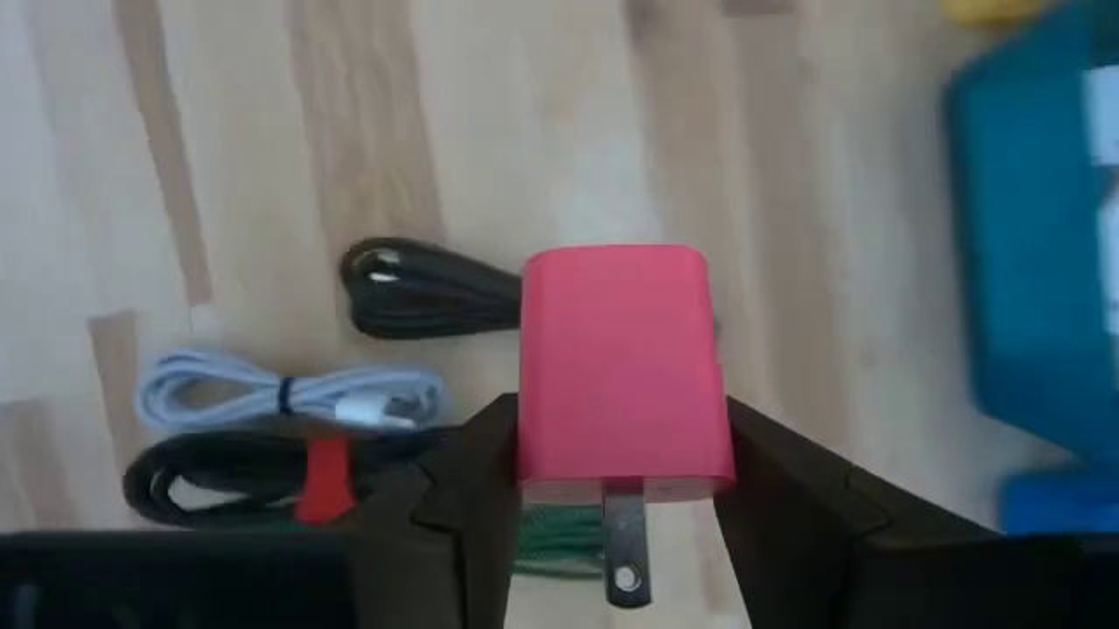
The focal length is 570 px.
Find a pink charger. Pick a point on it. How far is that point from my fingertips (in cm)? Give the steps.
Where the fingertips would meet: at (617, 416), depth: about 10.9 cm
Pink charger: at (623, 428), depth: about 8.4 cm
Ahead = object depth - fingertip depth = 8.4 - 10.9 = -2.5 cm
Right of the fingertips: about -0.2 cm
Down from the fingertips: about -0.2 cm
Total distance = sqrt(ahead^2 + right^2 + down^2) = sqrt((-2.5)^2 + (-0.2)^2 + (-0.2)^2) = 2.5 cm
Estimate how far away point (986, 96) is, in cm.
23.7
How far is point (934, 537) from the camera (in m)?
0.06
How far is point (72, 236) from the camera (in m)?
0.21
